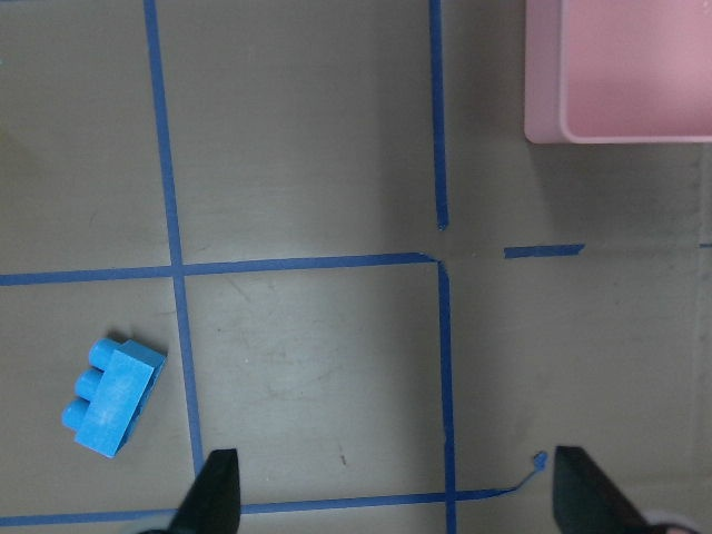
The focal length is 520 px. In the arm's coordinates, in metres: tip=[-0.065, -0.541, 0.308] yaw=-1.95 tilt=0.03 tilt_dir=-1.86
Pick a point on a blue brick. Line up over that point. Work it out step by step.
Blue brick: pixel (115, 389)
Where the gripper would land: (363, 294)
Error right in the picture ≈ -0.220 m
Error up in the picture ≈ -0.074 m
Picture right, in the arm's axes = (cos(yaw), sin(yaw)) = (cos(-1.95), sin(-1.95)) = (-0.370, -0.929)
Picture up, in the arm's axes = (-sin(yaw), cos(yaw)) = (0.929, -0.370)
Move = error right · picture right + error up · picture up = -0.220 · (-0.370, -0.929) + (-0.074) · (0.929, -0.370) = (0.013, 0.232) m
Goal = tip + move = (-0.065, -0.541) + (0.013, 0.232) = (-0.052, -0.309) m
Length of the move = √(0.013² + 0.232²) = 0.232 m
Lined up already (within 0.02 m)? 0.232 ≥ 0.02, so no
